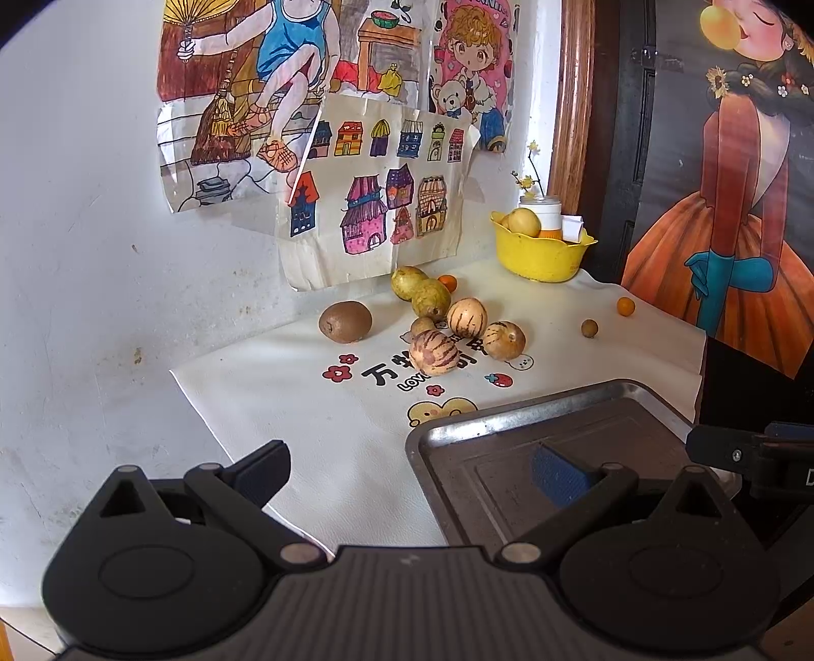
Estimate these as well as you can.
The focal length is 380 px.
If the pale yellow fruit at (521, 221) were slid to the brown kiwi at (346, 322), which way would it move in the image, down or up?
down
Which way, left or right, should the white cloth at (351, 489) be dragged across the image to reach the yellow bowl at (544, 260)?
right
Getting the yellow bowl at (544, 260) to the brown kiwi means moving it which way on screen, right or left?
left
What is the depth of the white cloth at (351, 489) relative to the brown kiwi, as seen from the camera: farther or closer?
closer
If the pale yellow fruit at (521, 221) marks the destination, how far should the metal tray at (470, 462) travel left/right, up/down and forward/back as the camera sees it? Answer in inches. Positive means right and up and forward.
[+5.5, +12.5, +11.4]
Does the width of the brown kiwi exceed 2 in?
Yep
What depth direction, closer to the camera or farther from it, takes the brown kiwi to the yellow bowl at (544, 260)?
farther
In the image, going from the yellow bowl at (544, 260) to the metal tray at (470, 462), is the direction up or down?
down
